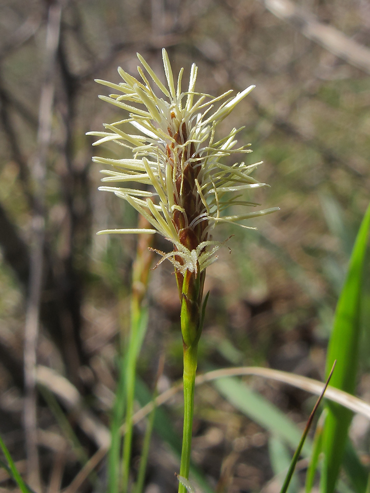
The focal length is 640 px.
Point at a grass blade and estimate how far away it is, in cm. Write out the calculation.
Location: (261, 411)
Edges: (217, 379), (310, 448)
Size in the image = sqrt((310 - 217)^2 + (448 - 379)^2) = 116 px
True size: about 1.4 cm
Distance from the camera = focal length * true size / size in the image = 640 * 1.4 / 116 = 7.7 cm
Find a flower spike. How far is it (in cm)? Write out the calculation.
Location: (176, 161)
Edges: (139, 54), (208, 264)
Size in the image = sqrt((208 - 139)^2 + (264 - 54)^2) = 221 px
True size: about 1.5 cm
Distance from the camera = focal length * true size / size in the image = 640 * 1.5 / 221 = 4.3 cm
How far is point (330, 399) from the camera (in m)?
0.054
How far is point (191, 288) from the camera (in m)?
0.041
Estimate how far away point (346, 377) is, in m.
0.053
